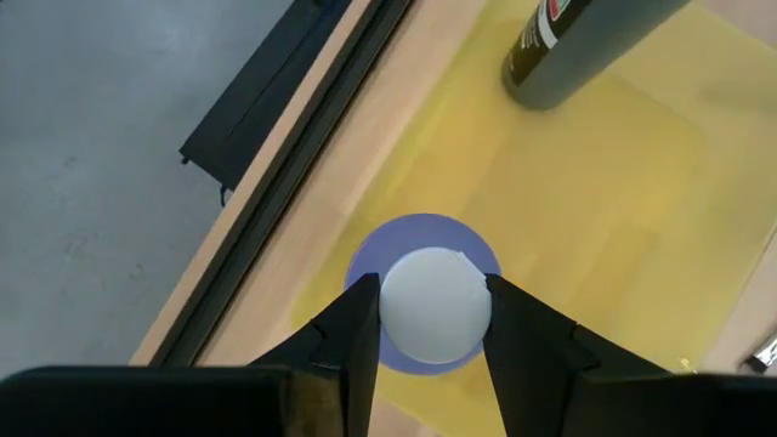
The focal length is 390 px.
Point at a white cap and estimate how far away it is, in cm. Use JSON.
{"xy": [435, 296], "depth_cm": 9.1}
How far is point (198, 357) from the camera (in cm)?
25.4
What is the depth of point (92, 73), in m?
1.129
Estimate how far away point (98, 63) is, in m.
1.131
